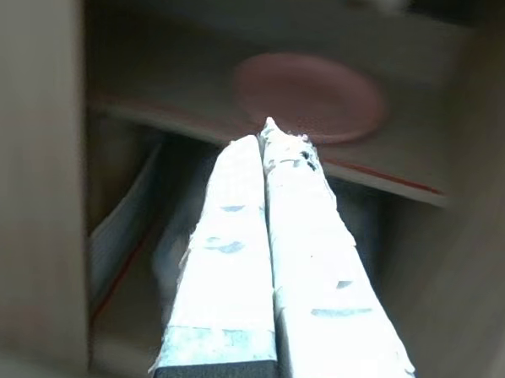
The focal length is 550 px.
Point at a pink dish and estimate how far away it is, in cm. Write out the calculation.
Location: (303, 89)
Opposite edges: (235, 75), (383, 119)
Size in pixels = sqrt((383 - 235)^2 + (119 - 75)^2) = 154 px
Physical size: about 20.1 cm
Depth = focal length * physical size / size in pixels = 550 * 20.1 / 154 = 71.8 cm
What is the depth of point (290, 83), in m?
0.763
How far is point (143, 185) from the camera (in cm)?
96.0
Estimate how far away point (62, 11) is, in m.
0.475
